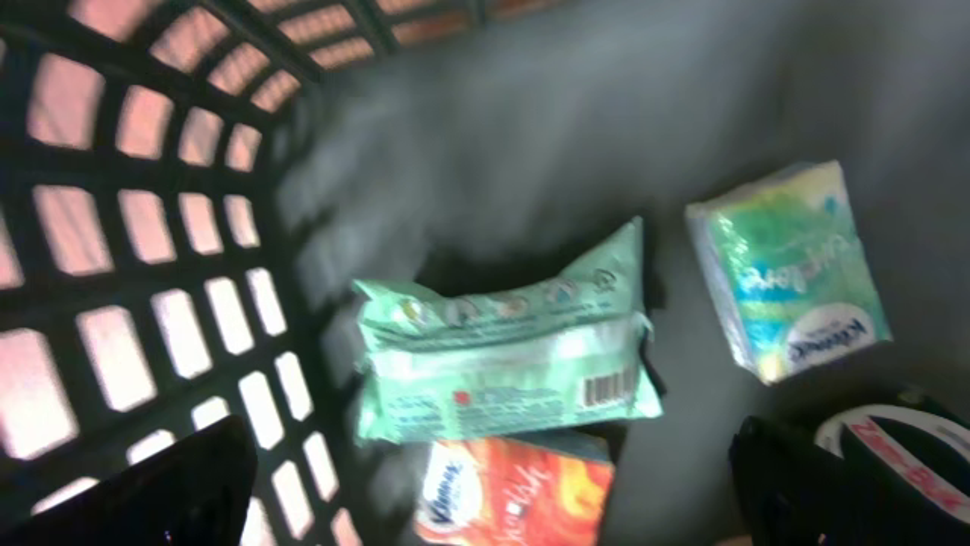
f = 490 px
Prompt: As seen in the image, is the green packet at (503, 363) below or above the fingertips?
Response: above

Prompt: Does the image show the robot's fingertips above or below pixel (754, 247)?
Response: below

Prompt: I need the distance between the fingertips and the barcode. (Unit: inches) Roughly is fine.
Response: 4 inches

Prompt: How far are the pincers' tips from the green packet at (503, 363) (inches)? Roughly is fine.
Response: 3 inches

